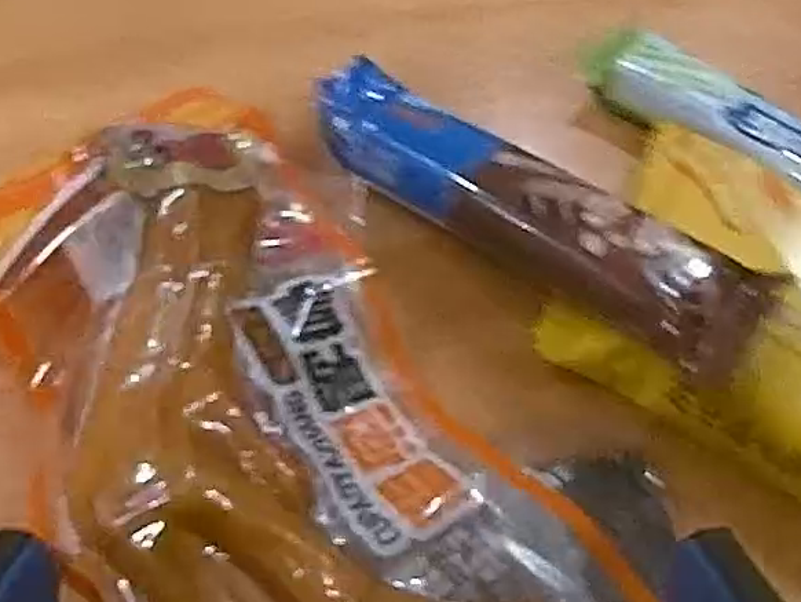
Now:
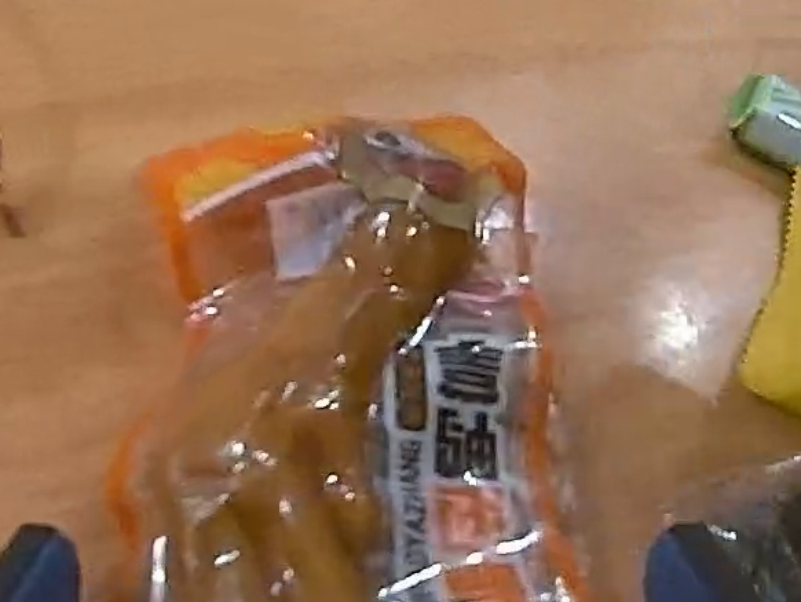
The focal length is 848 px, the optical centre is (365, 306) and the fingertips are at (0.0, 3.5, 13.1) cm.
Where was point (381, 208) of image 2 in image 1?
[163, 199]
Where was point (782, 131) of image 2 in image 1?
[644, 86]
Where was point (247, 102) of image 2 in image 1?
[147, 71]
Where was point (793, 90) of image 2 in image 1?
[669, 45]
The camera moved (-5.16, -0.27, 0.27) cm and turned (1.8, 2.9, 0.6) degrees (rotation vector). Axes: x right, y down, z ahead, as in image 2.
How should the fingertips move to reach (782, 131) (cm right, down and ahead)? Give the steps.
Same point in image 1: (644, 86)
Lens distortion: too large to triangulate
Depth by eye ~ 20.2 cm
Right of the camera ~ 11.1 cm
Down from the camera ~ -4.6 cm
From the fingertips = (right, down, depth) - fingertips = (11.1, -4.6, 20.2) - (0.0, 3.5, 13.1) = (11.1, -8.1, 7.1) cm
Would the fingertips close on that exact spot? no
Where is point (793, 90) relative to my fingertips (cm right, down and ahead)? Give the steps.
Same point in image 1: (669, 45)
Lens distortion: too large to triangulate
Depth by eye ~ 21.3 cm
Right of the camera ~ 12.2 cm
Down from the camera ~ -6.1 cm
From the fingertips = (right, down, depth) - fingertips = (12.2, -6.1, 21.3) - (0.0, 3.5, 13.1) = (12.2, -9.6, 8.2) cm
Would the fingertips close on that exact spot? no
